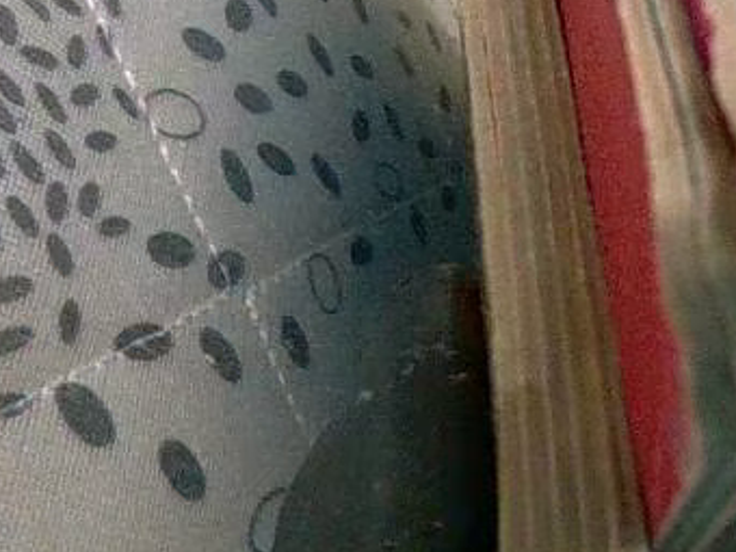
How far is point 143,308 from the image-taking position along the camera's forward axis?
98 millimetres

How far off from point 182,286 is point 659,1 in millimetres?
61

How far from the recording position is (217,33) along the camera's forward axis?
0.397ft

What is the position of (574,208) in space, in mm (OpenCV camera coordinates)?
(17, -6, 72)

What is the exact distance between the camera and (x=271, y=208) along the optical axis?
0.377ft

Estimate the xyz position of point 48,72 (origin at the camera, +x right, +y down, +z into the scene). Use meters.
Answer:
(-0.036, -0.023, 0.103)

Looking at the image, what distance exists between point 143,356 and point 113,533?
1.8cm

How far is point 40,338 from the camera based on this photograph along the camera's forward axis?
0.294 feet

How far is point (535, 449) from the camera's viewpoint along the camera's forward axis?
0.061 m

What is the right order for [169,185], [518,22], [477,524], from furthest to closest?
[169,185]
[518,22]
[477,524]

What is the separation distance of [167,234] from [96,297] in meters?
0.012

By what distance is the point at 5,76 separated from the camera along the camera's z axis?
9.9 cm

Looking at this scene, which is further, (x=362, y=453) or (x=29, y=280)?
(x=29, y=280)

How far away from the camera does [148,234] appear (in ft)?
0.335

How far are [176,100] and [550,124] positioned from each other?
54mm

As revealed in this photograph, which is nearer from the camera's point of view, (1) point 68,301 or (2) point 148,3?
(1) point 68,301

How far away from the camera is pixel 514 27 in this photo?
0.274 ft

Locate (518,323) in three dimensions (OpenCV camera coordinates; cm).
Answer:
(1.2, 0.4, 6.6)

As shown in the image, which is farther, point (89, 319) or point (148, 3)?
point (148, 3)

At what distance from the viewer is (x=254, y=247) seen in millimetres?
111

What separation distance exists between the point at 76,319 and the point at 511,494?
5.2 centimetres

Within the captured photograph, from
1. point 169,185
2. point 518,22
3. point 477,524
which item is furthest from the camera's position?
point 169,185
